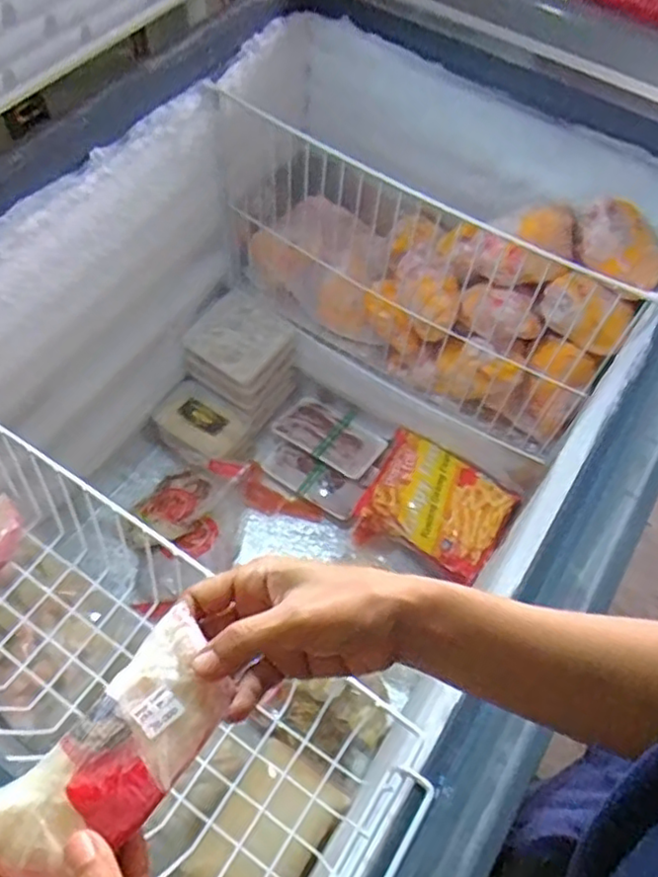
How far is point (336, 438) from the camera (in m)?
1.33
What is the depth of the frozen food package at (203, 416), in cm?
128.5
